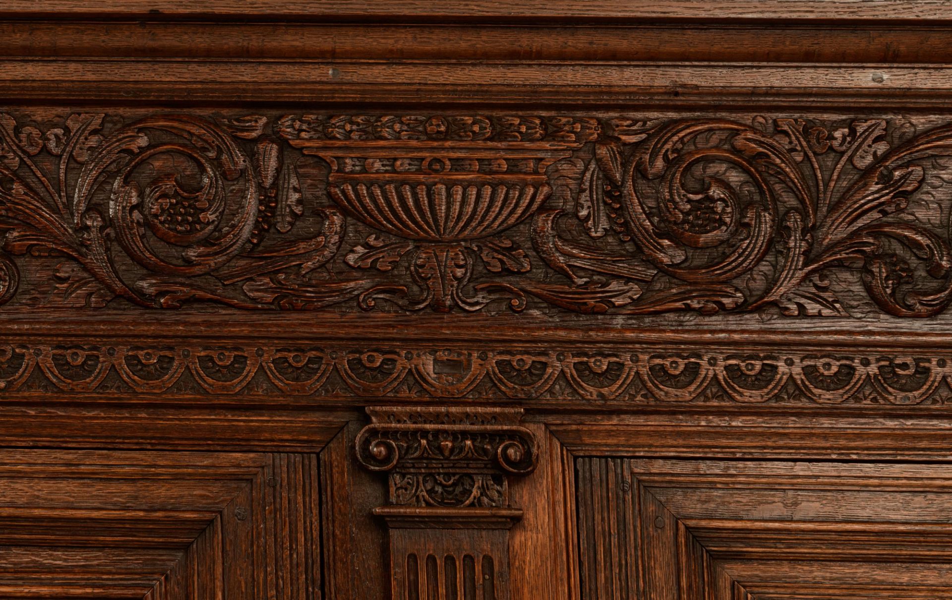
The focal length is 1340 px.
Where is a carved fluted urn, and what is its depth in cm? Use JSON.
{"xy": [438, 204], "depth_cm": 99.4}
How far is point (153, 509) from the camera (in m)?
0.976
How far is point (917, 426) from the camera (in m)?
0.975
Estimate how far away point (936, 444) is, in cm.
97.4
